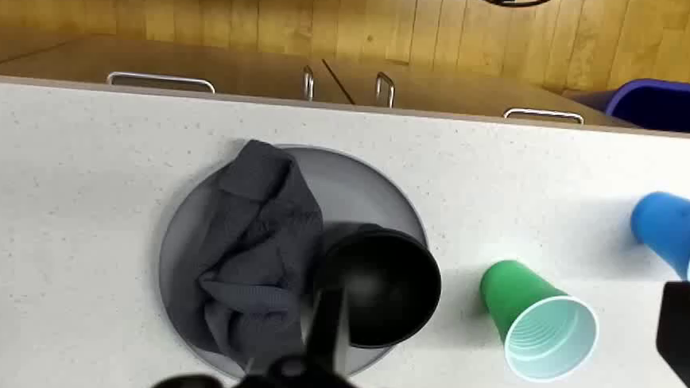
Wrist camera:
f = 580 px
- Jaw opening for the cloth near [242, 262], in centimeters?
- 12 cm.
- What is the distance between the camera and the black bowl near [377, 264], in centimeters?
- 57 cm.
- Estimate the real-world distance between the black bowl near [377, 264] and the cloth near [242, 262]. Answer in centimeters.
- 13 cm.
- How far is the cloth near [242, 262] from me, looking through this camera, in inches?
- 20 in.
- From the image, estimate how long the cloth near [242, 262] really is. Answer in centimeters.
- 21 cm.
